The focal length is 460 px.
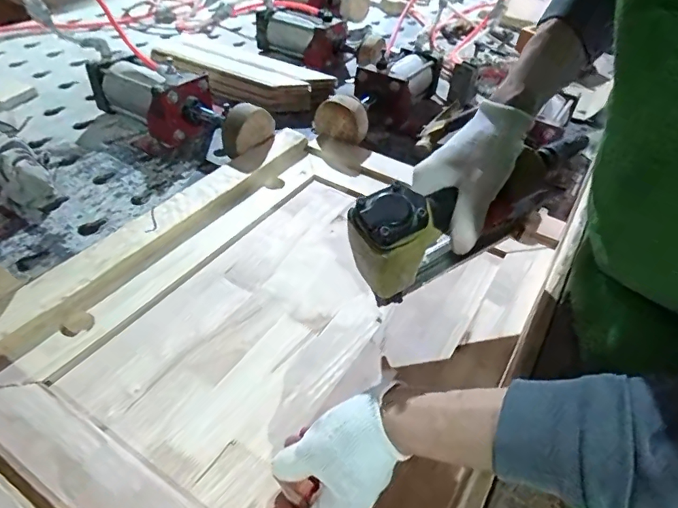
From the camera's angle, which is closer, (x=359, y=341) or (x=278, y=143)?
(x=359, y=341)

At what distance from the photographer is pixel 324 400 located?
0.465 m

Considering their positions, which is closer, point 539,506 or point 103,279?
point 539,506

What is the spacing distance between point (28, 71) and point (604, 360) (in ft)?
3.830

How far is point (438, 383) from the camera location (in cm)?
48.1

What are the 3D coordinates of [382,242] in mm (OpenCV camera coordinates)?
(35, -9, 367)

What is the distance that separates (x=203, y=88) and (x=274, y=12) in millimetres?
413

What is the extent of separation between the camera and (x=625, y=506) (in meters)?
0.236

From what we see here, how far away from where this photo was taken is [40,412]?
42.3 centimetres

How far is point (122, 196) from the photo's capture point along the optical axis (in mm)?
704

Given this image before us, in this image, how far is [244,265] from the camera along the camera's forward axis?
602 mm

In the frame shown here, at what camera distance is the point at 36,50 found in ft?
3.441

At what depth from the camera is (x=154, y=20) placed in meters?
1.243

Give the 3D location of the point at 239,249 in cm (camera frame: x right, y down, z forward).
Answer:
(-13.3, -0.6, 62.1)

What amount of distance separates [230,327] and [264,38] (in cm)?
88.1

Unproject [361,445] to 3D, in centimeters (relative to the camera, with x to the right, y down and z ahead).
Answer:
(1.6, 13.8, 33.1)

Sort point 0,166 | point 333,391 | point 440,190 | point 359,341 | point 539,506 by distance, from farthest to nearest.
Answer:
point 0,166 > point 359,341 > point 333,391 > point 440,190 > point 539,506

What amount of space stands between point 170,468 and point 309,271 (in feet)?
0.916

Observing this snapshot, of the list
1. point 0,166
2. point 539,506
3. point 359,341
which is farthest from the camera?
point 0,166

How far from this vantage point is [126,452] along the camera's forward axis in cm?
40.7

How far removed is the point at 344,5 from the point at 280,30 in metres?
0.246

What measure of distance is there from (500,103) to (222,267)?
380 millimetres

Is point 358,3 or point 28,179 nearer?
point 28,179
